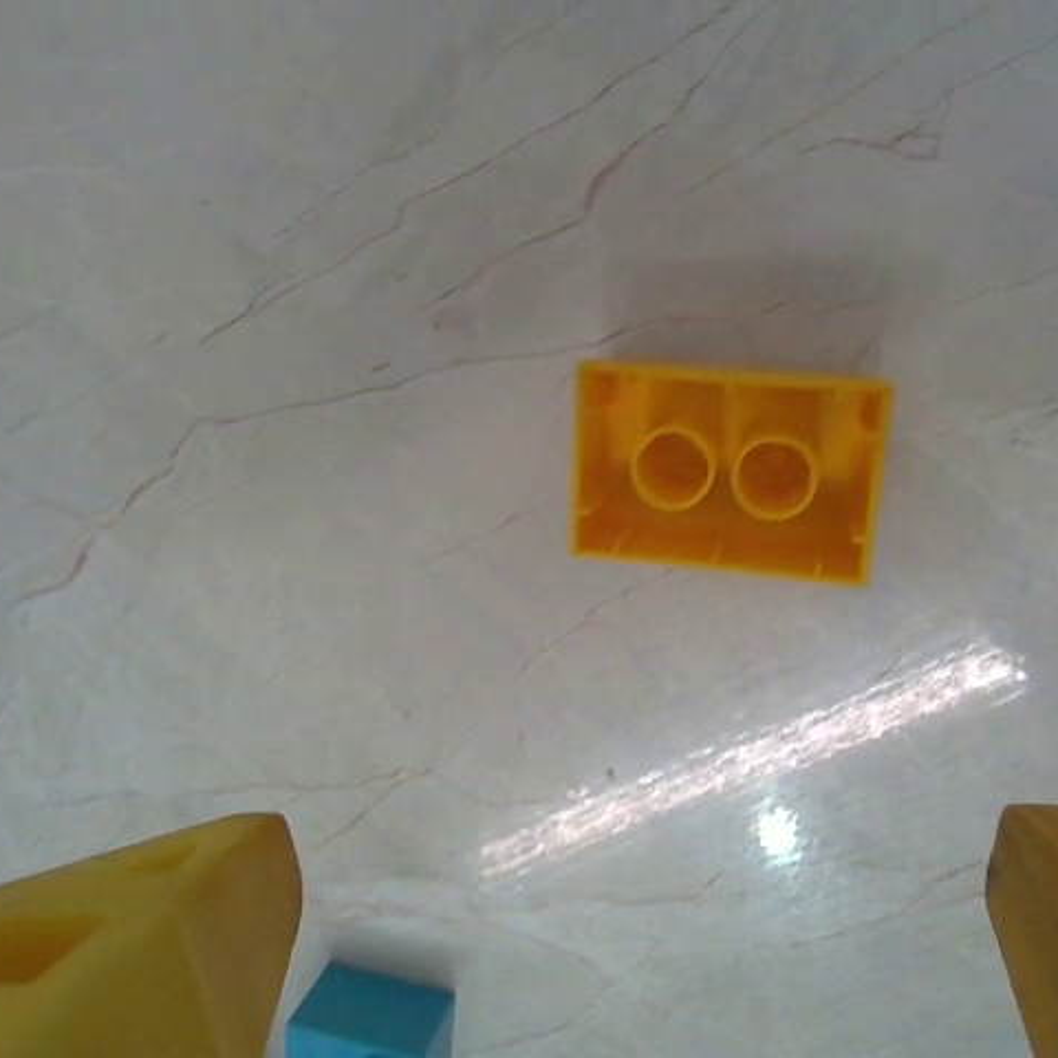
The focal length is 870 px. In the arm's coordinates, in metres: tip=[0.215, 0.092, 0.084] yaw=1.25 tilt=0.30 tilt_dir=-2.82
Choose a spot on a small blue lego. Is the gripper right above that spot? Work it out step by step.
Small blue lego: pixel (355, 1012)
Spot straight below the gripper: (710, 631)
Offset right in the image ≈ -0.078 m
Offset up in the image ≈ -0.090 m
Image right, in the arm's axes = (cos(yaw), sin(yaw)) = (cos(1.25), sin(1.25)) = (0.315, 0.949)
Image up, in the arm's axes = (-sin(yaw), cos(yaw)) = (-0.949, 0.315)
Move = offset right * image right + offset up * image up = -0.078 * (0.315, 0.949) + (-0.090) * (-0.949, 0.315) = (0.061, -0.102) m
New position = tip + move = (0.215, 0.092) + (0.061, -0.102) = (0.276, -0.010) m
Distance to move = sqrt(0.061^2 + (-0.102)^2) = 0.119 m
Lined up (within 0.02 m)? 0.119 >= 0.02, so no
